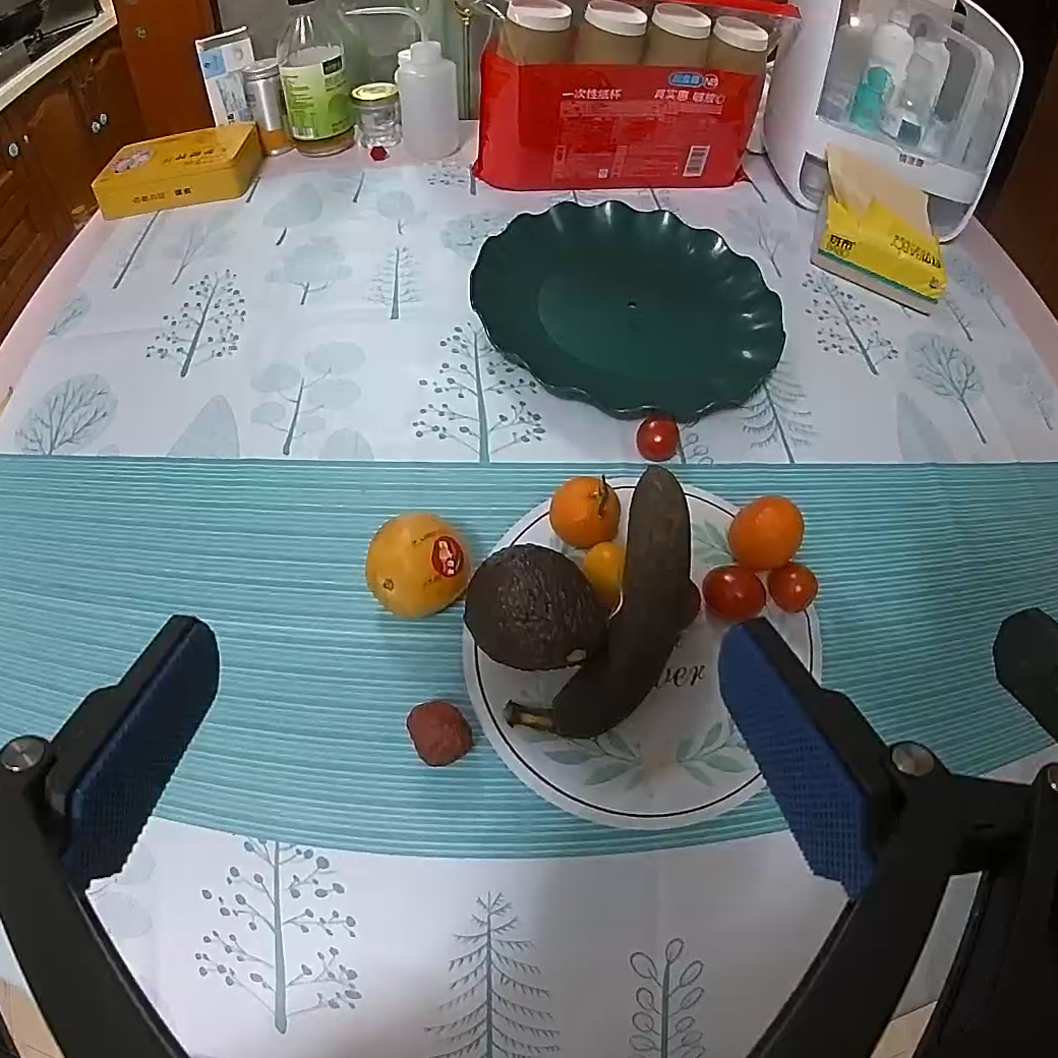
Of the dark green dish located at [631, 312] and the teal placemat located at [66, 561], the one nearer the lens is the teal placemat.
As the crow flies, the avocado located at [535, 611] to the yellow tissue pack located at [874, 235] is 47.5 centimetres.
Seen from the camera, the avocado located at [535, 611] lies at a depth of 27.1 centimetres.
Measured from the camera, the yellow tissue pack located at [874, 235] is 45.8 centimetres away.
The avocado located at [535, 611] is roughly 5.9 centimetres across.
